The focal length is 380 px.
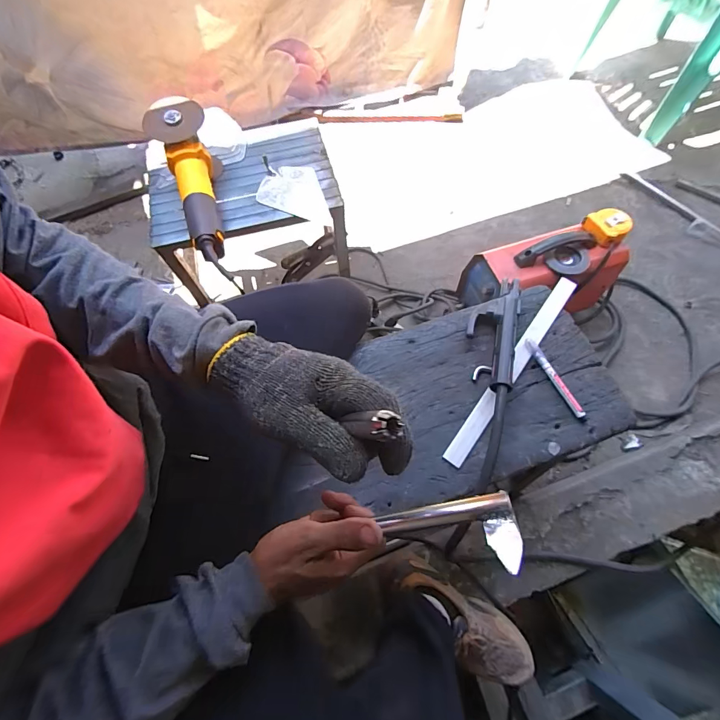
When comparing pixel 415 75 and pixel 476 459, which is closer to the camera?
pixel 476 459

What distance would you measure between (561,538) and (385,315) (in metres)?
0.627

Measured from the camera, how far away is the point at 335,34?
1.220 m

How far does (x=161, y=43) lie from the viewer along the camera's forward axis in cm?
107.2

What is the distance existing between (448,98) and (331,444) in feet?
5.170

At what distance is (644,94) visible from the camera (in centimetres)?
143.6

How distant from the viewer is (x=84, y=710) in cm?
26.0

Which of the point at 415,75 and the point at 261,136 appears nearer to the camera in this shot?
the point at 261,136

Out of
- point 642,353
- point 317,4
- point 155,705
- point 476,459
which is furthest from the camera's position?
point 317,4

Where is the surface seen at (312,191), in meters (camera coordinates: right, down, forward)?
(-0.089, -0.313, 0.708)

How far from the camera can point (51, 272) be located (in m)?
0.292

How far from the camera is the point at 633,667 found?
0.957 meters

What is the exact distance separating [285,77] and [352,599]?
1.539 m

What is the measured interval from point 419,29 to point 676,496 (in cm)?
149.9

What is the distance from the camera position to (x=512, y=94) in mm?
1445

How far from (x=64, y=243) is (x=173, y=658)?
0.332 m

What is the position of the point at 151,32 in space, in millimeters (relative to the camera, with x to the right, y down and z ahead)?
(-576, -905, 1040)

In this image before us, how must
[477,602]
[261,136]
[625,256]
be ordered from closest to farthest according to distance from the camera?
[477,602] < [261,136] < [625,256]

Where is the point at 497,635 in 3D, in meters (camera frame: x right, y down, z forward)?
(0.229, 0.461, 0.652)

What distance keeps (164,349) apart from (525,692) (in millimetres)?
1006

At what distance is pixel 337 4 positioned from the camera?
1.159 meters

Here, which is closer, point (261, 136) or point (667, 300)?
point (261, 136)

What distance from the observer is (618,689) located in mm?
731
